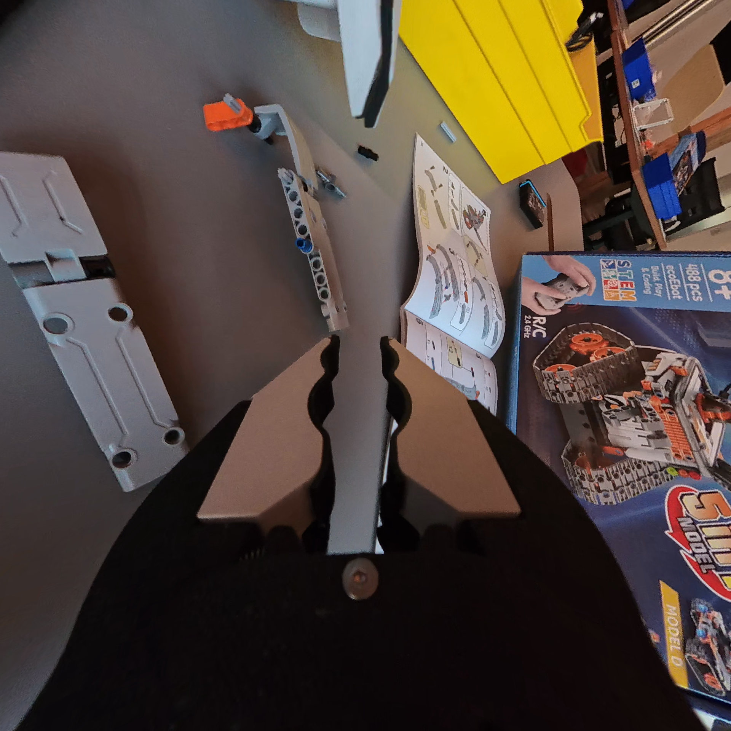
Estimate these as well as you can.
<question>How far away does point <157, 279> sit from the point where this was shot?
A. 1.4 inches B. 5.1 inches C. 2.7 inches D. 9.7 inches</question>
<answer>B. 5.1 inches</answer>
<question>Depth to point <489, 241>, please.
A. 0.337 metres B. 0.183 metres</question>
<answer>A. 0.337 metres</answer>
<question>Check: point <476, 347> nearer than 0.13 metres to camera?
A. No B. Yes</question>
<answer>A. No</answer>
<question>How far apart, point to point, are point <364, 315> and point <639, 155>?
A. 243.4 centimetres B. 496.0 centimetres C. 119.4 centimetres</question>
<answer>A. 243.4 centimetres</answer>
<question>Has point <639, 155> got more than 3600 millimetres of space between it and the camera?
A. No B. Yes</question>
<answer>A. No</answer>
